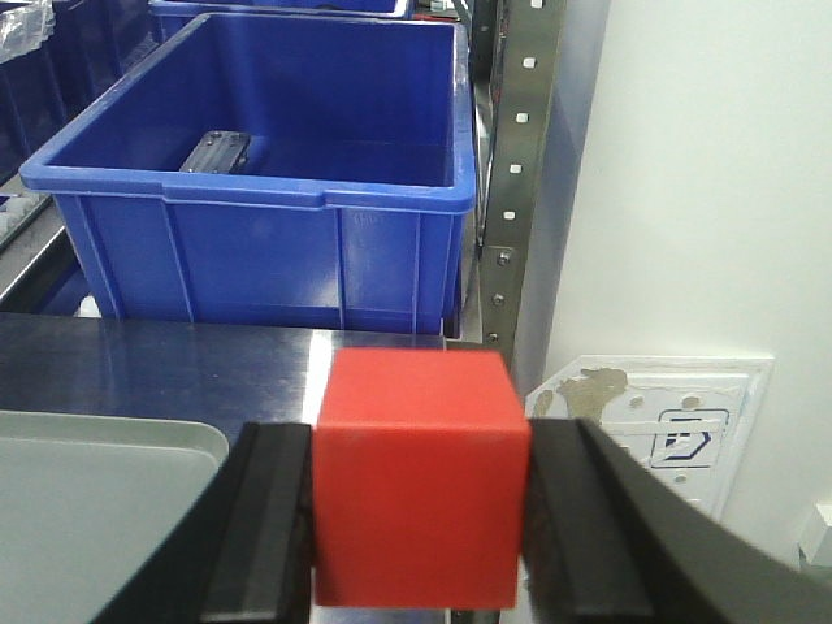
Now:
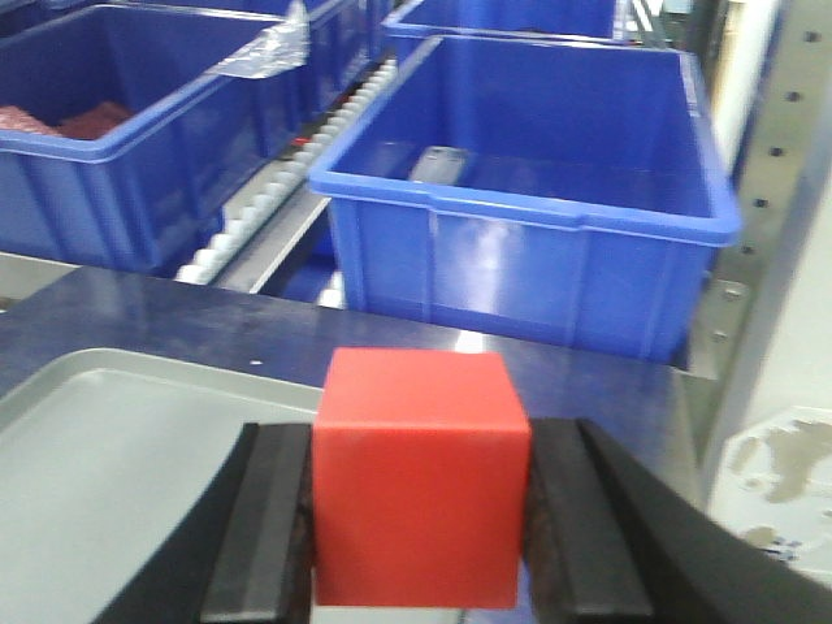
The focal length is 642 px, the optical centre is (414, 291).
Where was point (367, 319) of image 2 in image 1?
[124, 325]
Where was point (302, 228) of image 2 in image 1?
[59, 231]
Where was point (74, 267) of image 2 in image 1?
out of view
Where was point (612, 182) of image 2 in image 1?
[404, 158]
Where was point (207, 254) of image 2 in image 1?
out of view
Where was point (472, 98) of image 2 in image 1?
[254, 79]
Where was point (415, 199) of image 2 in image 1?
[146, 189]
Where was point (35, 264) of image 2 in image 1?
out of view
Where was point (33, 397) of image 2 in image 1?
out of view
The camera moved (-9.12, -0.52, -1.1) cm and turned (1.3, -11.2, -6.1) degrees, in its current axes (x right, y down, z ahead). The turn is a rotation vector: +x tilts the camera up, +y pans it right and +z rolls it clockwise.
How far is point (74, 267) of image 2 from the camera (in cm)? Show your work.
In image 1: out of view, so can't triangulate
Estimated depth: about 65.7 cm
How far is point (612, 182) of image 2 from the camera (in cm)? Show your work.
In image 1: (404, 158)
Lens distortion: small
With the camera's turn undone = (404, 158) rotated by (-1.3, 11.2, 6.1) degrees = (544, 177)
Disparity in x = 544 - 612 = -68 px
Pixels from centre = 544 - 414 = 130 px
Depth = (focal length * move right - pixels from centre * move ahead) / disparity = (642 * (-9.12) - 130 * (-1.1)) / (-68) = (-5855.04 - (-143)) / (-68) = -5712.04 / (-68) = 84.0 cm
